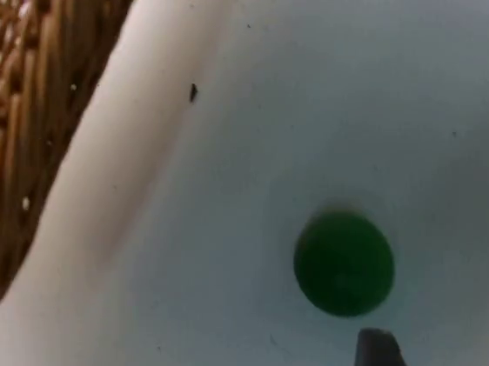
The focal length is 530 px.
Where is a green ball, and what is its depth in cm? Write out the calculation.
Pixel: (343, 256)
Endpoints: (344, 212), (344, 316)
Span in pixels = 316 - 212 = 104 px
Physical span ≈ 4.9 cm
Depth = focal length · physical span / span in pixels = 530 · 4.9 / 104 = 25.0 cm
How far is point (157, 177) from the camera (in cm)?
29.2
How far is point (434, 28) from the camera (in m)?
0.26
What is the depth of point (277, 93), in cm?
28.0
